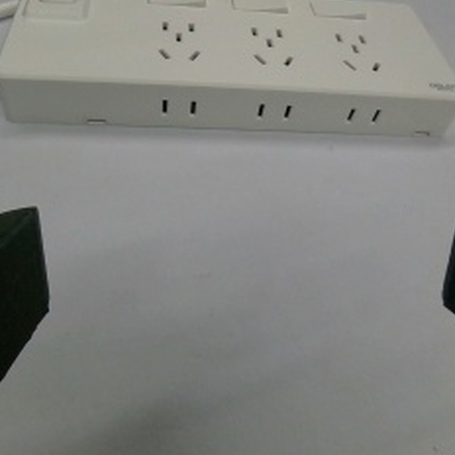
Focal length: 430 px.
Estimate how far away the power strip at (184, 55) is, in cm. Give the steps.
Real size ≈ 21.4 cm
Edges: (3, 49), (448, 65)
Size in the image = √((448 - 3)² + (65 - 49)²) = 445 px
Depth = focal length · real size / size in the image = 430 · 21.4 / 445 = 20.7 cm
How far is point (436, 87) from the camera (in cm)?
20.6
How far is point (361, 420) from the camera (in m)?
0.136
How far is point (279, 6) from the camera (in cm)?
22.9
